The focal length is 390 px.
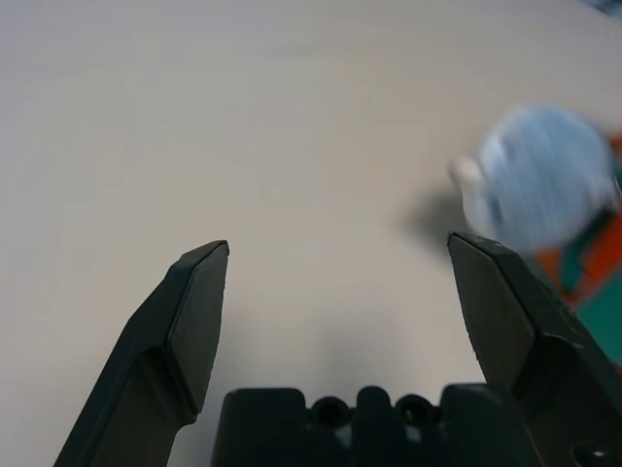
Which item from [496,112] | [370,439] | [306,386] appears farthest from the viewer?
[496,112]

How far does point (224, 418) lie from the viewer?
64mm

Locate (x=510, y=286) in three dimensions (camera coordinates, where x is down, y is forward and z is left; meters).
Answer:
(0.012, 0.087, -0.045)

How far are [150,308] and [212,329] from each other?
1.00 inches

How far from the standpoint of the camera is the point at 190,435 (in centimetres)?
16.3

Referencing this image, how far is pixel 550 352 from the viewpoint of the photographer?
7.4cm

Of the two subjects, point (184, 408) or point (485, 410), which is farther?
point (184, 408)

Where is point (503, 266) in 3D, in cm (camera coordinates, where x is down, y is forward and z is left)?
(0.7, 9.3, -4.7)

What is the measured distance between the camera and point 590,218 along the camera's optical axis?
0.650 ft

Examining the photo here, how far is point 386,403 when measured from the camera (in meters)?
0.065

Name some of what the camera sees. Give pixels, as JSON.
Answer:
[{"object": "charm", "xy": [539, 190]}]

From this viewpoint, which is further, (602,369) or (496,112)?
(496,112)

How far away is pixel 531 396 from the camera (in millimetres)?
79

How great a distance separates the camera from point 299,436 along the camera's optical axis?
6.0 cm

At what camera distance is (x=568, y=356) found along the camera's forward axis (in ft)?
0.232

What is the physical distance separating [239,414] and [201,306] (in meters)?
0.041

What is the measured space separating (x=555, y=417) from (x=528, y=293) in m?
0.025
